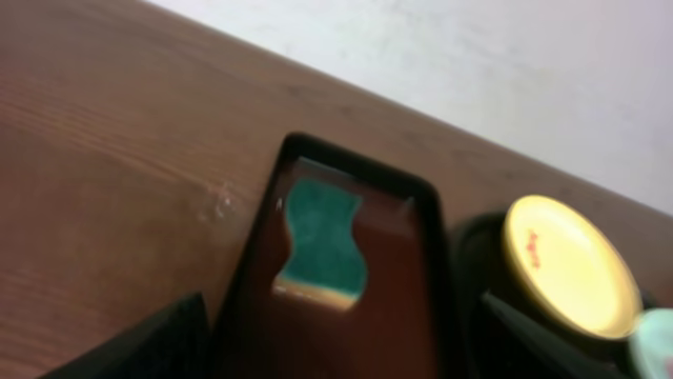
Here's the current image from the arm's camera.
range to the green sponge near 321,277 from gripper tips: 17.4 centimeters
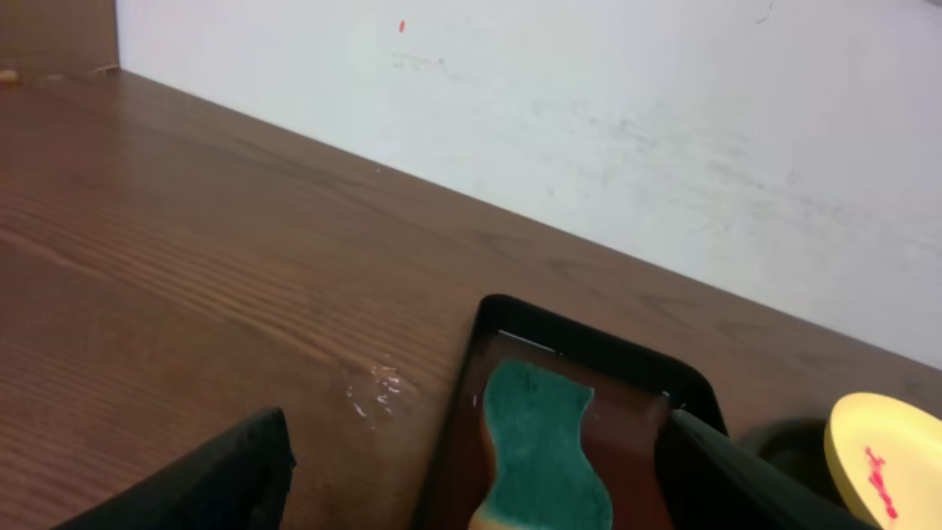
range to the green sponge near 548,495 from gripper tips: 18.0 centimeters
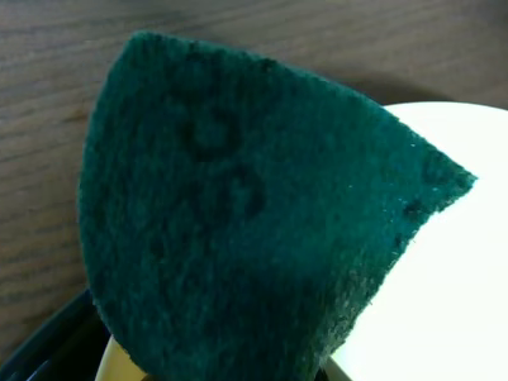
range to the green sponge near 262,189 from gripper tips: 5.2 centimeters
